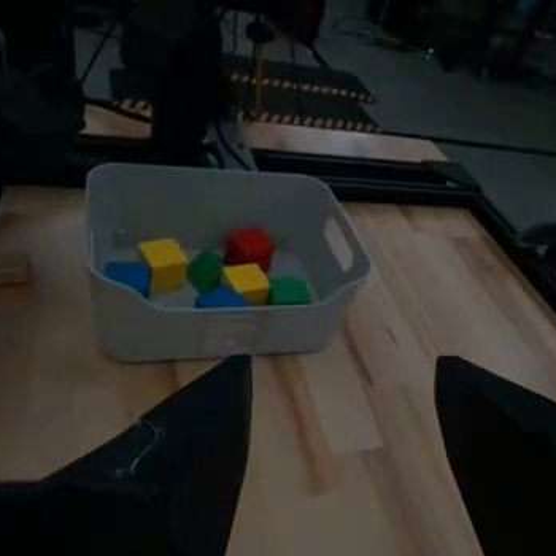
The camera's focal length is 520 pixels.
**Question:** Which direction in the camera image, left or right, would you advise sending the gripper so it ends up nearer the red block located at (250, 243)?
A: right
B: left
**Answer:** B

**Question:** If you stood behind the camera looking the way it points, which hand would be on the side of the blue block located at (137, 270): right or left?
A: right
B: left
**Answer:** B

**Question:** Suppose a detector swapped the horizontal pixel positions of the blue block located at (137, 270) and the red block located at (250, 243), with x growing rightward. Would the x-value it gives the red block located at (250, 243) be too small or too large?
A: too large
B: too small
**Answer:** B

